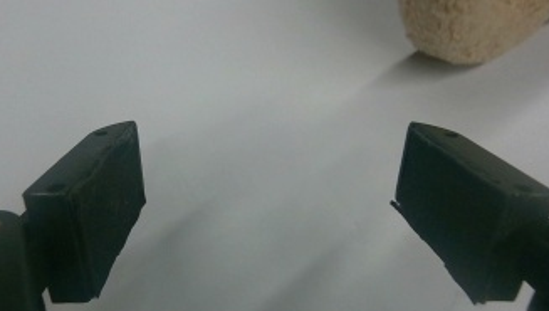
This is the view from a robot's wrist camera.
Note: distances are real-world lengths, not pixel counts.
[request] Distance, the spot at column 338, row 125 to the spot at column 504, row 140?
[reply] About 7.4 cm.
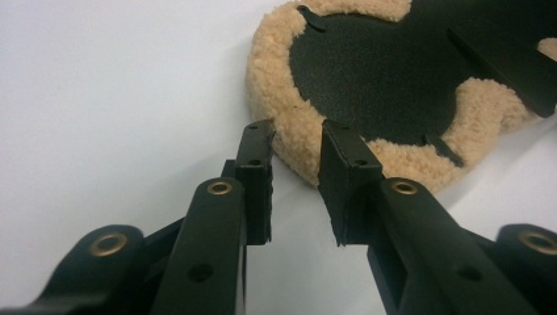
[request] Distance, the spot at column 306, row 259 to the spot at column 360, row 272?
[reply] About 2.4 cm.
